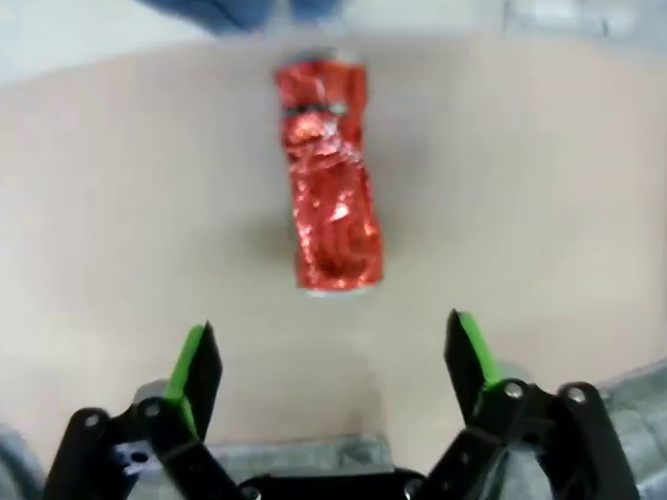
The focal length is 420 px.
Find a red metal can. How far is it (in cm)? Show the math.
Position in the image: (321, 85)
Endpoints: (290, 176), (365, 169)
Size in the image = √((365 - 290)² + (176 - 169)²) = 75 px
Actual size ≈ 3.9 cm
Depth = focal length × actual size / size in the image = 420 × 3.9 / 75 = 21.8 cm
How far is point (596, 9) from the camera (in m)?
0.225
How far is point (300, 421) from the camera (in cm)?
29.4
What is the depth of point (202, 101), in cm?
24.4
